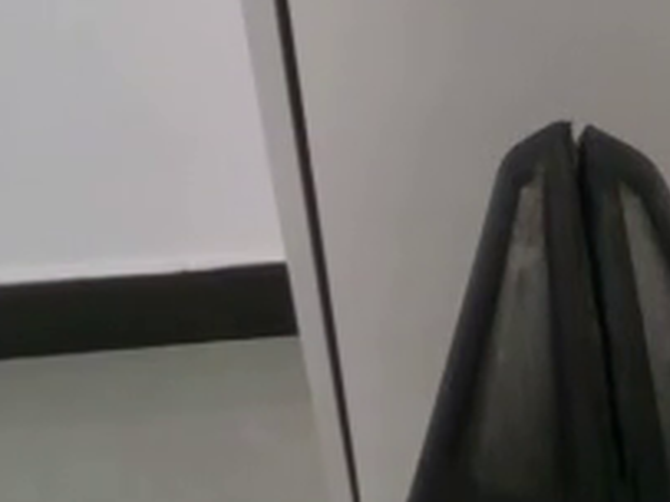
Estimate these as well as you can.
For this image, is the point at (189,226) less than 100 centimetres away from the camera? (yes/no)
yes
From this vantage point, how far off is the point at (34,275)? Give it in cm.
around 72.8 centimetres
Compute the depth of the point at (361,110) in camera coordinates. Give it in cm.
around 30.1 centimetres
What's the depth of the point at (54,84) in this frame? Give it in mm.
around 627 millimetres
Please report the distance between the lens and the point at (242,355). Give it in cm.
around 75.4 centimetres
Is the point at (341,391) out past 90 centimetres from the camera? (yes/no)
no
